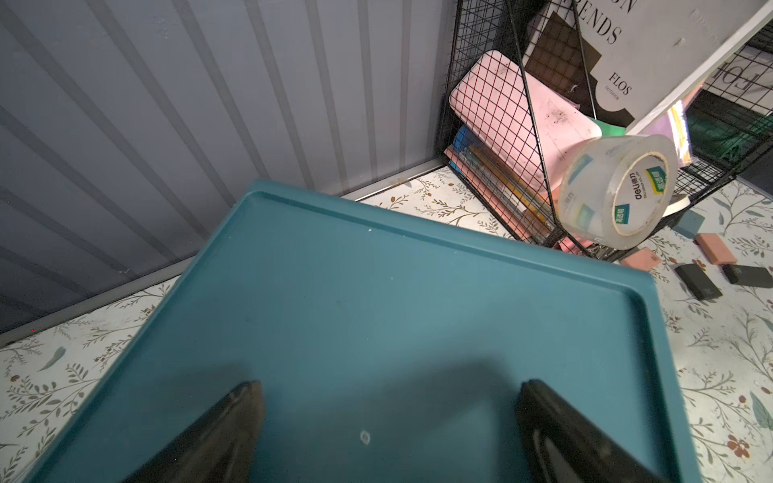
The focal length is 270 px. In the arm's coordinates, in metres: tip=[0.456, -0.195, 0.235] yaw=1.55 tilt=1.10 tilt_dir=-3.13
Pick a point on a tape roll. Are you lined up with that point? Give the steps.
Tape roll: pixel (618, 182)
Spot straight below the gripper: (386, 393)
Gap right in the picture ~ 0.216 m
Gap up in the picture ~ 0.176 m
Picture right, in the arm's axes = (cos(yaw), sin(yaw)) = (cos(1.55), sin(1.55)) = (0.021, 1.000)
Picture up, in the arm's axes = (-sin(yaw), cos(yaw)) = (-1.000, 0.021)
Move = gap right * picture right + gap up * picture up = 0.216 * (0.021, 1.000) + 0.176 * (-1.000, 0.021) = (-0.171, 0.220) m
Target = tip + move = (0.456, -0.195) + (-0.171, 0.220) = (0.285, 0.025) m
Length of the move = sqrt((-0.171)**2 + 0.220**2) = 0.279 m
Lined up (within 0.02 m)? 0.279 >= 0.02, so no
